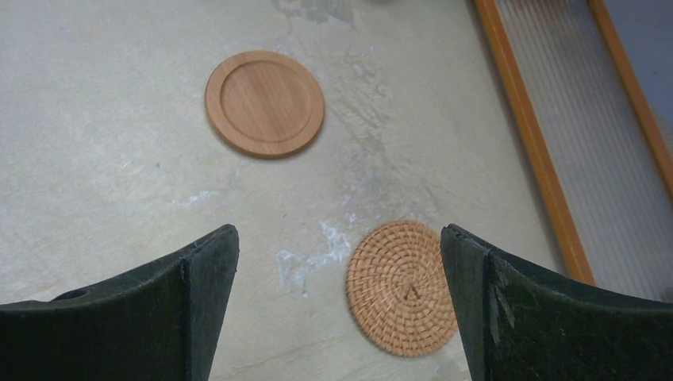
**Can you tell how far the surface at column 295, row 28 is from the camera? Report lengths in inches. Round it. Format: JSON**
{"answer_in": 12}

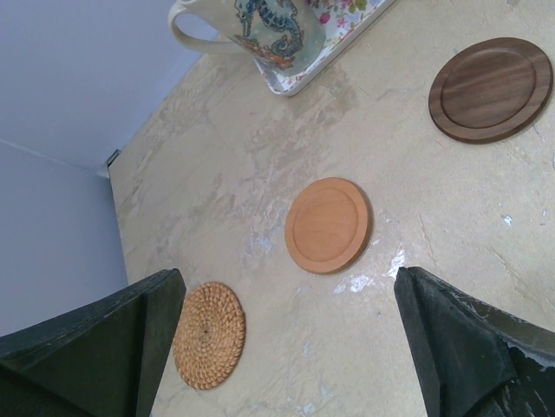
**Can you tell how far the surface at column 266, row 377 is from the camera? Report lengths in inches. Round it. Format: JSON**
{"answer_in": 13}

